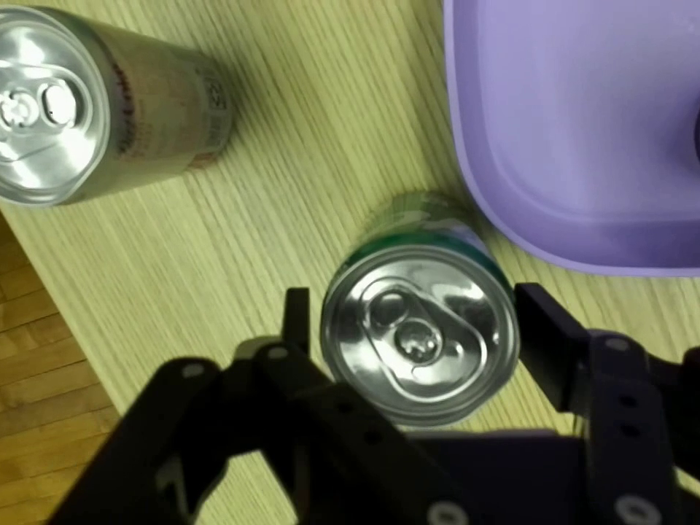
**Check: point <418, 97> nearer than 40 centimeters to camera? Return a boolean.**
True

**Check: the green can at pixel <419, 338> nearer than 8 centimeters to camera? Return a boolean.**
False

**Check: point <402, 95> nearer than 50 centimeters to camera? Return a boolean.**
True

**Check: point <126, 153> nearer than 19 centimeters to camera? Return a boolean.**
True

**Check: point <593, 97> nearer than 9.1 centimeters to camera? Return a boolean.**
False

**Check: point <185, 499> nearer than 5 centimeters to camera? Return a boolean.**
False

